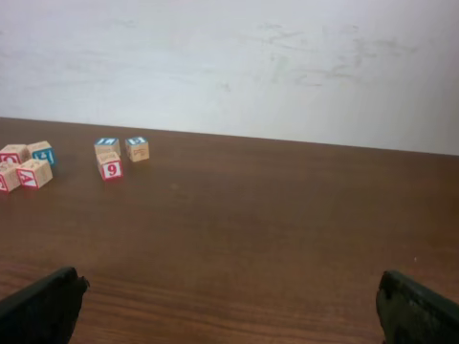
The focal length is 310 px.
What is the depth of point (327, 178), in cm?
49.5
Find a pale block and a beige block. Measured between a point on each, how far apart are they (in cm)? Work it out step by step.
Pale block: at (14, 154), depth ≈ 46.6 cm
Beige block: at (33, 171), depth ≈ 42.6 cm
Difference across the image ≈ 6.1 cm
Depth difference = 46.6 - 42.6 = 4.0 cm
Distance = √(difference across the image² + depth difference²) = √(6.1² + 4.0²) = 7.3 cm
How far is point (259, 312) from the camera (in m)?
0.28
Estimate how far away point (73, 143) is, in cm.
57.0
